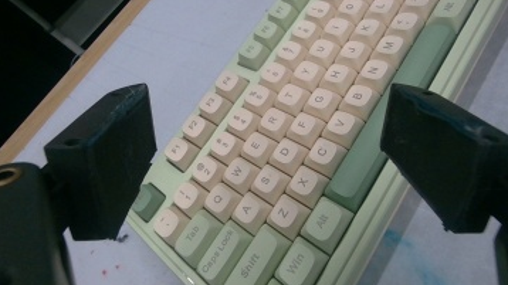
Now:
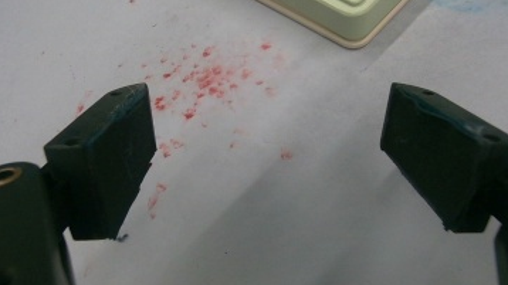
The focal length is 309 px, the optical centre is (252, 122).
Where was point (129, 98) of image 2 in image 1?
on the gripper
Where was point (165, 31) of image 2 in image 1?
out of view
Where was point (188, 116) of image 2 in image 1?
out of view
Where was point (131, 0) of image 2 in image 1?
[104, 271]
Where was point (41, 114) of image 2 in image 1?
out of view
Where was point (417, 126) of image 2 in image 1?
on the gripper
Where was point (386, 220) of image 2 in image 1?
out of view
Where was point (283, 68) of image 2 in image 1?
out of view
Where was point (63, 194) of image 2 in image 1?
on the gripper
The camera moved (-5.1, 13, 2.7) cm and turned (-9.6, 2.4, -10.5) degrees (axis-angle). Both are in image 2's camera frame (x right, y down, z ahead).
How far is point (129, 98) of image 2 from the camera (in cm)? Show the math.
Match in image 1: it moves with the camera, so can't triangulate
Estimated depth ~ 9.1 cm
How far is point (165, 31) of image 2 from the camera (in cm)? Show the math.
Match in image 1: out of view, so can't triangulate
Estimated depth ~ 18.0 cm
